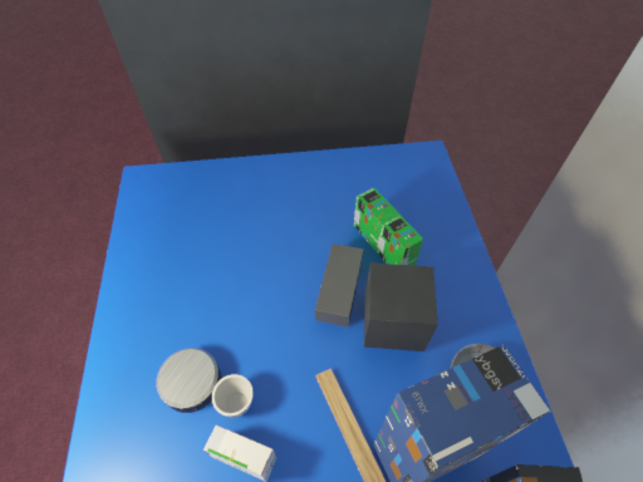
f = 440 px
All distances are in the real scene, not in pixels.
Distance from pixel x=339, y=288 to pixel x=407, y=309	13 centimetres
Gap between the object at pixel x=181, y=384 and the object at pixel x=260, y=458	5 centimetres
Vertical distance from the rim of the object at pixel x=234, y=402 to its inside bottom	4 centimetres
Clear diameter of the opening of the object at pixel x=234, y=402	5 centimetres
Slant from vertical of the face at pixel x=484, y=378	90°
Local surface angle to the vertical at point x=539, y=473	90°
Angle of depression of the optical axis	55°
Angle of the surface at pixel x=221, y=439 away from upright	90°
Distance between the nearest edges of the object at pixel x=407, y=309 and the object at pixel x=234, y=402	17 centimetres
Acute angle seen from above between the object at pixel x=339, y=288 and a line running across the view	77°
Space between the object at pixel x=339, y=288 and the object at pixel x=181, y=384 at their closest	16 centimetres
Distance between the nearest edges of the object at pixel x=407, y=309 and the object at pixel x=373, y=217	4 centimetres
